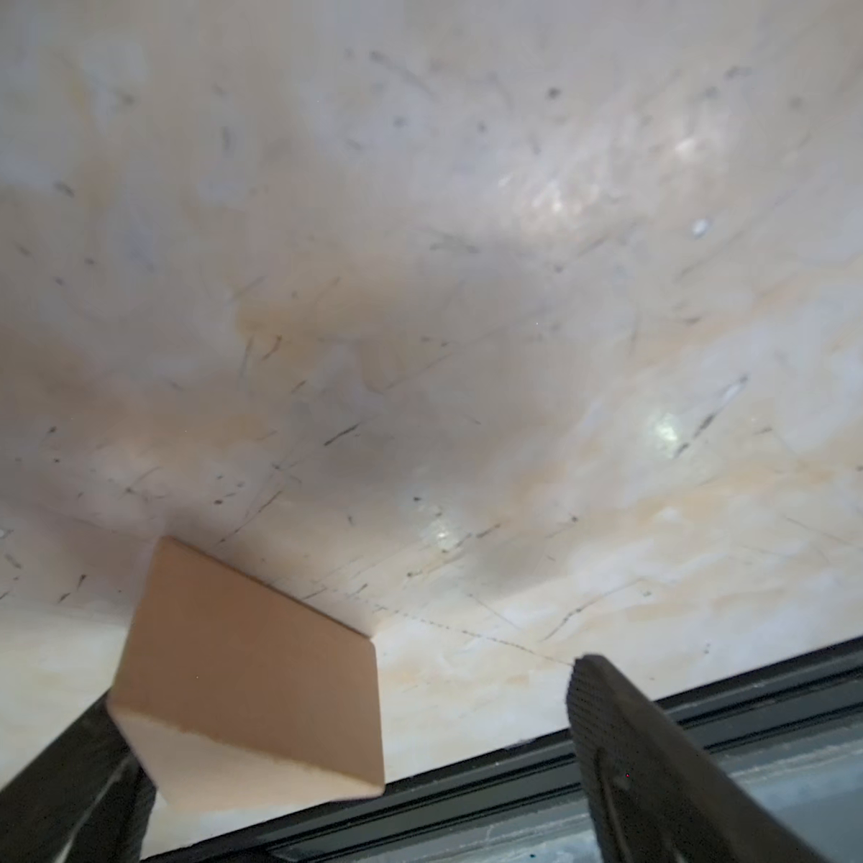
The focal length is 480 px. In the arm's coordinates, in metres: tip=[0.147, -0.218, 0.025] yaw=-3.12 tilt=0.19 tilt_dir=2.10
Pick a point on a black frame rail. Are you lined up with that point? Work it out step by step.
Black frame rail: at (794, 682)
Where the gripper would land: (359, 605)
Error right in the image ≈ 0.133 m
Error up in the image ≈ -0.053 m
Image right, in the arm's axes = (cos(yaw), sin(yaw)) = (cos(-3.12), sin(-3.12)) = (-1.000, -0.022)
Image up, in the arm's axes = (-sin(yaw), cos(yaw)) = (0.022, -1.000)
Move = error right × image right + error up × image up = 0.133 × (-1.000, -0.022) + (-0.053) × (0.022, -1.000) = (-0.134, 0.050) m
Goal = tip + move = (0.147, -0.218) + (-0.134, 0.050) = (0.013, -0.168) m
Length of the move = √((-0.134)² + 0.050²) = 0.143 m
Lined up (within 0.02 m)? 0.143 ≥ 0.02, so no
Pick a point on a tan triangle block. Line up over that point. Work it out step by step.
Tan triangle block: at (252, 673)
Where the gripper would land: (359, 605)
Error right in the image ≈ -0.021 m
Error up in the image ≈ 0.009 m, ignoring height (the point only appears below the landing spot because of the viewpoint)
Image right, in the arm's axes = (cos(yaw), sin(yaw)) = (cos(-3.12), sin(-3.12)) = (-1.000, -0.022)
Image up, in the arm's axes = (-sin(yaw), cos(yaw)) = (0.022, -1.000)
Move = error right × image right + error up × image up = -0.021 × (-1.000, -0.022) + 0.009 × (0.022, -1.000) = (0.021, -0.009) m
Goal = tip + move = (0.147, -0.218) + (0.021, -0.009) = (0.168, -0.227) m
Length of the move = √(0.021² + (-0.009)²) = 0.023 m
Lined up before moving (within 0.02 m)? 0.023 ≥ 0.02, so no
